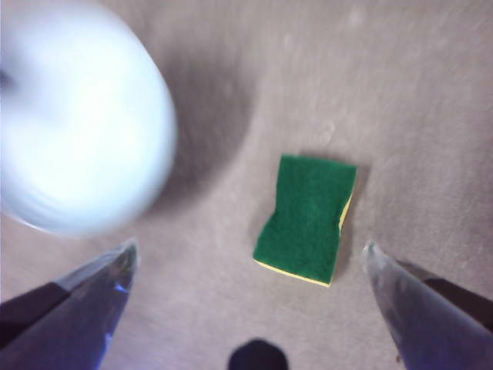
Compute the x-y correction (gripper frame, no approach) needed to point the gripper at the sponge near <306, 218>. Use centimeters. 4.6cm right and 5.9cm down
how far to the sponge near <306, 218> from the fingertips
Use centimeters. around 16.2cm
